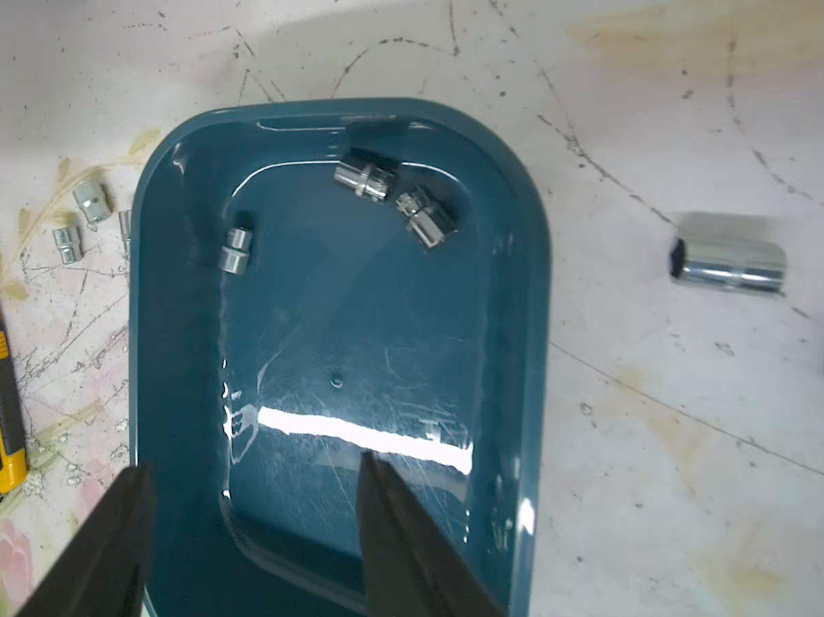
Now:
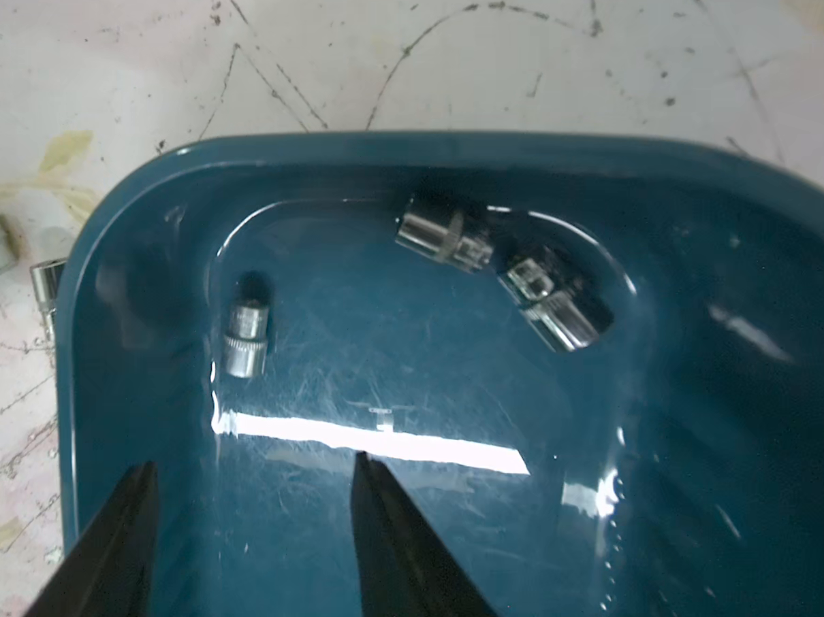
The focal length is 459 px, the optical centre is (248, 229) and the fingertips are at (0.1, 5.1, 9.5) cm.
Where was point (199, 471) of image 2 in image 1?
[215, 350]
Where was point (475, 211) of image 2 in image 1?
[384, 165]
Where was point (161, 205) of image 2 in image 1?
[193, 155]
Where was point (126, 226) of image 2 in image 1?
[170, 164]
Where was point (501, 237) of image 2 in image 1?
[395, 181]
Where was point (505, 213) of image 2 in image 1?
[403, 166]
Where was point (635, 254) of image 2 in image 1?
[478, 189]
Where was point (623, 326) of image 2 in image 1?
[473, 237]
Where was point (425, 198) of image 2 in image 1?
[351, 154]
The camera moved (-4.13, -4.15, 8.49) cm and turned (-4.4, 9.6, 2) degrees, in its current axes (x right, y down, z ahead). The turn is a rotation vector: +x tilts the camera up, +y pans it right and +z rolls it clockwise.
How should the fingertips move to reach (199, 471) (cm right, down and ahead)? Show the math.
Match in image 1: (215, 350)
Lens distortion: small
With the camera's turn undone = (215, 350) rotated by (4.4, -9.6, -2) degrees = (141, 318)
Shift in y = 318 − 471 = -153 px
Pixels from centre = 318 − 229 = 89 px
Depth = (focal length × move down − pixels from centre × move ahead) / shift = (459 × (-4.15) − 89 × 8.49) / (-153) = (-1904.85 − 755.61) / (-153) = -2660.46 / (-153) = 17.4 cm
Right of the camera ≈ -1.9 cm
Down from the camera ≈ 8.6 cm
From the fingertips = (right, down, depth) − fingertips = (-1.9, 8.6, 17.4) − (0.1, 5.1, 9.5) = (-2.0, 3.5, 7.9) cm
Between the fingers? no
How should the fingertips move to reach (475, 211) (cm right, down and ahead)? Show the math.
Match in image 1: (384, 165)
Lens distortion: small
With the camera's turn undone = (384, 165) rotated by (4.4, -9.6, -2) degrees = (302, 128)
Shift in x = 302 − 475 = -173 px
Pixels from centre = 302 − 248 = 54 px
Depth = (focal length × move right − pixels from centre × move ahead) / shift = (459 × (-4.13) − 54 × 8.49) / (-173) = (-1895.67 − 458.46) / (-173) = -2354.13 / (-173) = 13.6 cm
Right of the camera = (x − centre x) × depth / focal length = (475 − 248) × 13.6 / 459 = 6.7 cm
Down from the camera = (y − centre y) × depth / focal length = (211 − 229) × 13.6 / 459 = -0.5 cm
From the fingertips = (right, down, depth) − fingertips = (6.7, -0.5, 13.6) − (0.1, 5.1, 9.5) = (6.6, -5.6, 4.1) cm
Between the fingers? no
